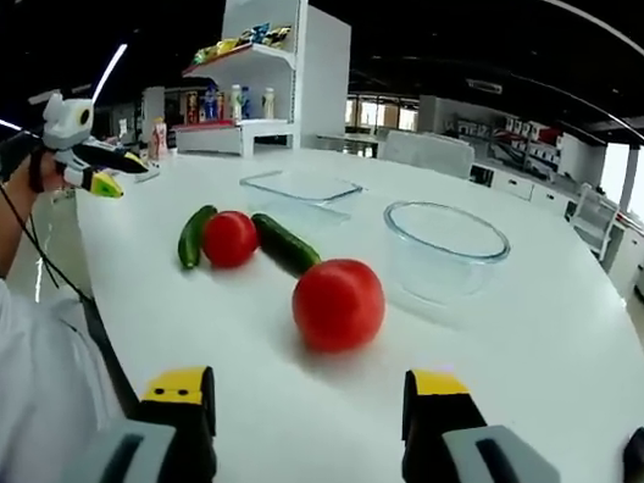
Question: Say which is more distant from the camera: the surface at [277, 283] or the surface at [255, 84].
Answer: surface at [255, 84]

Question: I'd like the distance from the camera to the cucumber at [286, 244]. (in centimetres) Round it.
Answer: 31

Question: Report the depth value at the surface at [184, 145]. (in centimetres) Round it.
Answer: 129

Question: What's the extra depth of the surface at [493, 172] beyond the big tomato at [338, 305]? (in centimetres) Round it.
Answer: 171

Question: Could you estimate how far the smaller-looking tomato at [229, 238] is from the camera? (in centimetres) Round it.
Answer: 28

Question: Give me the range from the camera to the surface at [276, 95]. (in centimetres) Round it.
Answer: 121

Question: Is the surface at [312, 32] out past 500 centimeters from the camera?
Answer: Nope.

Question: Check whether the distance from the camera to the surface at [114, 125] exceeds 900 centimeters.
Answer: Nope.

